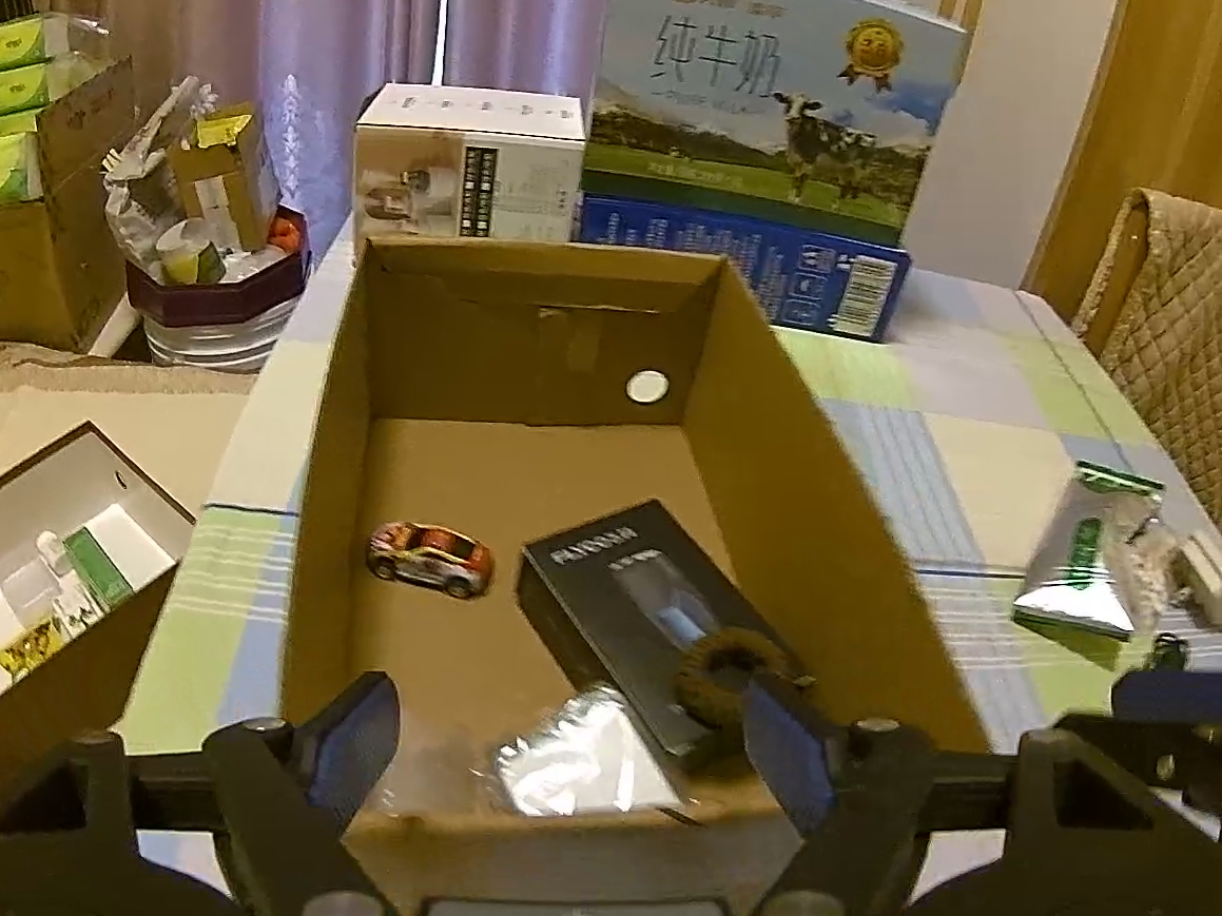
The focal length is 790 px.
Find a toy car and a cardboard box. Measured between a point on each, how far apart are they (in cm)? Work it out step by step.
Toy car: pixel (424, 553), depth ≈ 39.2 cm
Cardboard box: pixel (447, 158), depth ≈ 57.1 cm
Difference across the image ≈ 29.4 cm
Depth difference = 57.1 - 39.2 = 17.9 cm
Straight-line distance = sqrt(difference across the image^2 + depth difference^2) = sqrt(29.4^2 + 17.9^2) = 34.4 cm
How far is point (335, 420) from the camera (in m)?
0.332
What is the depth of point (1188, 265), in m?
0.715
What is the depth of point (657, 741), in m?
0.303
